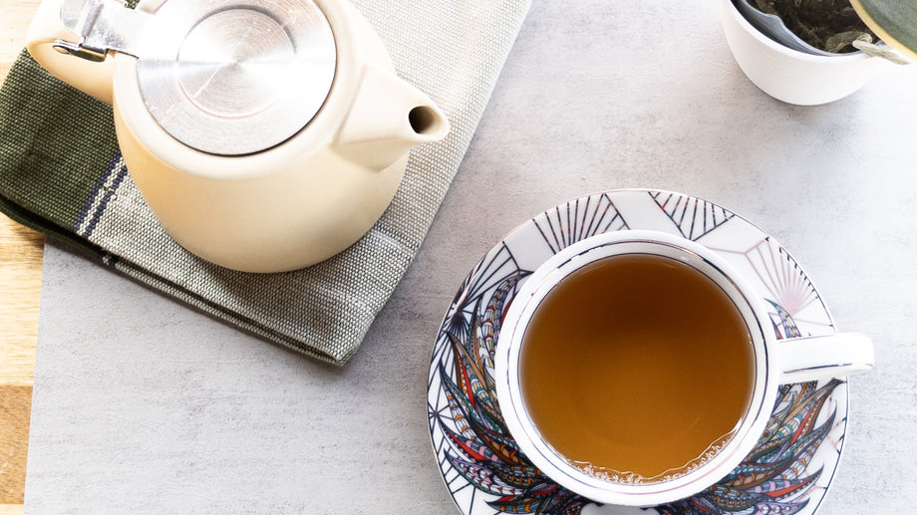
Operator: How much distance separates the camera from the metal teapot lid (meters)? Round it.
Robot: Approximately 0.48 m
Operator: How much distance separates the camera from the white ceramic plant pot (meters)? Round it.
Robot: Approximately 0.53 m
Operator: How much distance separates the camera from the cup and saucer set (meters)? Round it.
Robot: Approximately 0.49 m
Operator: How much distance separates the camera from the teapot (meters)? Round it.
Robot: Approximately 0.48 m
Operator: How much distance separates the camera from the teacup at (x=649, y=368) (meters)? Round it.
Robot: Approximately 0.53 m
